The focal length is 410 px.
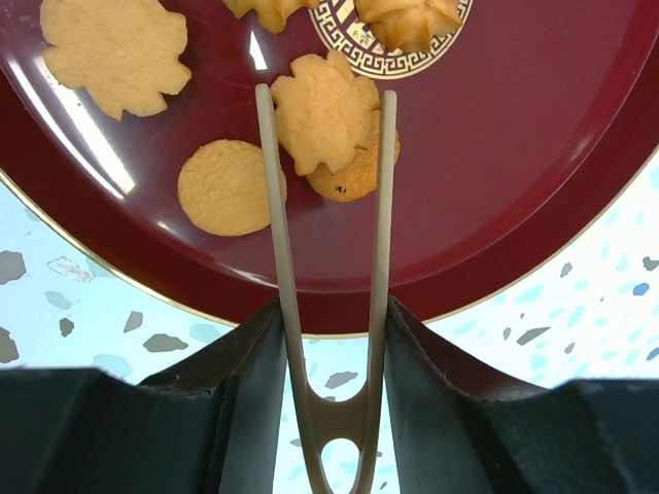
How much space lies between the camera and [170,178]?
0.162 metres

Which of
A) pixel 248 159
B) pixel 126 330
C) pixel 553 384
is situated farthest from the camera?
pixel 553 384

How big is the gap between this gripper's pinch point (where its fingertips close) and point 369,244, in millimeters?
62

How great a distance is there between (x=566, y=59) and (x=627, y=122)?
0.049 meters

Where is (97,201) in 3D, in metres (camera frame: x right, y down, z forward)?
(-0.092, -0.020, 0.154)

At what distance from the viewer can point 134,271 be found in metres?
0.155

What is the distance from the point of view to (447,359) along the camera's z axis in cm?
8.8

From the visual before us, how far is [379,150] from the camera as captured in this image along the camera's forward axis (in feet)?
0.437

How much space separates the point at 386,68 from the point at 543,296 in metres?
0.186

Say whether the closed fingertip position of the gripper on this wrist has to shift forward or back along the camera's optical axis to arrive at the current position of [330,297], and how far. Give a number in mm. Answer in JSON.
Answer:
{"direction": "forward", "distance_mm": 57}

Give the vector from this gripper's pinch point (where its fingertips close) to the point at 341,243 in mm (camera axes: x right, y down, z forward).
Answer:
(3, -23, 50)

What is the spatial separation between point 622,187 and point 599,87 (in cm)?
5.1

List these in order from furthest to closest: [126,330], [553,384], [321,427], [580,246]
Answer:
[553,384]
[580,246]
[126,330]
[321,427]

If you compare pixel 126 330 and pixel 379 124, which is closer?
pixel 379 124

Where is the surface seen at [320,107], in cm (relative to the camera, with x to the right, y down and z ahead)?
(-0.6, -5.0, 13.9)

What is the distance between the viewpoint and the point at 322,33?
153 millimetres

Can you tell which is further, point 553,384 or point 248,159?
point 553,384

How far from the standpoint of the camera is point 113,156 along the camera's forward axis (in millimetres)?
153

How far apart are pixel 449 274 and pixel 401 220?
44 millimetres

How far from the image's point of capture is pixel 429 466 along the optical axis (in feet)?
0.237

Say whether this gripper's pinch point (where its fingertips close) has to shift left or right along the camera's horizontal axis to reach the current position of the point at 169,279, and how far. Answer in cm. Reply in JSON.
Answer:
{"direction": "left", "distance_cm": 6.8}

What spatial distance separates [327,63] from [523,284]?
7.40 inches

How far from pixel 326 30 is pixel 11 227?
14.6 cm

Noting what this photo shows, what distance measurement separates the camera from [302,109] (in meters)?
0.140

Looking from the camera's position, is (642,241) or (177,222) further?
(642,241)

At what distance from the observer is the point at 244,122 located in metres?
0.160

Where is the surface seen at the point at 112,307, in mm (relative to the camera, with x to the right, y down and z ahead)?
(-104, 25, 186)
